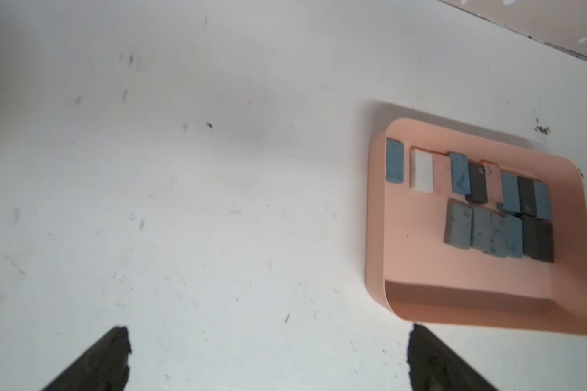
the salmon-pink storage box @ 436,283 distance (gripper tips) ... 29.4 centimetres.
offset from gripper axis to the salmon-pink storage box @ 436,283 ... Right by 18.7 centimetres and down by 15.1 centimetres.
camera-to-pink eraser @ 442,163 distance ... 33.7 centimetres.
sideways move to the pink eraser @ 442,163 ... Right by 20.7 centimetres.
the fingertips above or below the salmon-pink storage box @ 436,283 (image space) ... Below.
